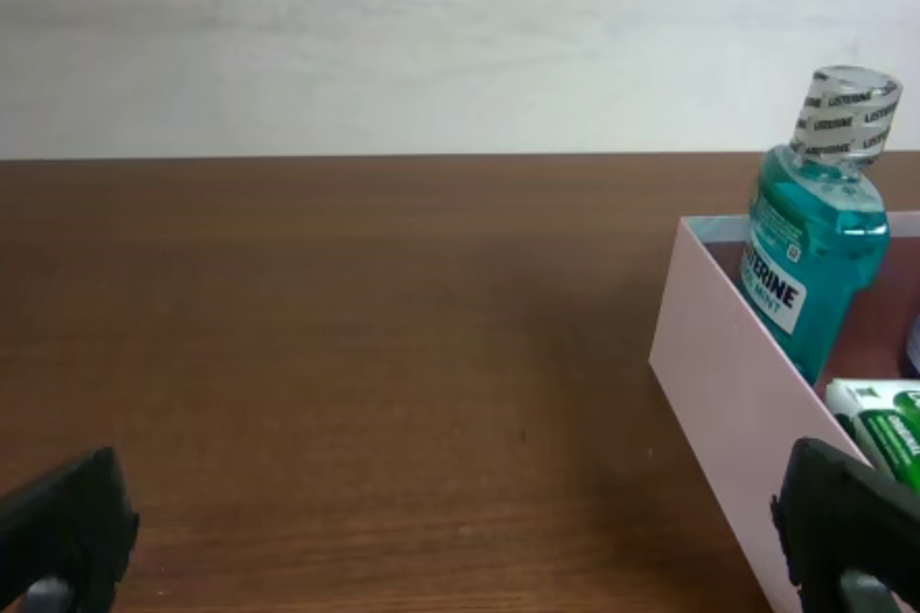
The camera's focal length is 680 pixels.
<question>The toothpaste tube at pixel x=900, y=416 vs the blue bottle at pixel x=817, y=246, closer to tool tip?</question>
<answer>blue bottle</answer>
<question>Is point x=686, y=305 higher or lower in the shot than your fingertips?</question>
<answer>higher</answer>
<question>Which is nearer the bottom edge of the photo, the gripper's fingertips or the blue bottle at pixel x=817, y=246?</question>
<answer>the gripper's fingertips</answer>
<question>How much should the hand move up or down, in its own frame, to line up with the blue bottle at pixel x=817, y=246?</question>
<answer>down 1.8 inches</answer>
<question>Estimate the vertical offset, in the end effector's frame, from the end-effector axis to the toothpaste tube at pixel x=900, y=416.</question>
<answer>down 5.2 inches</answer>
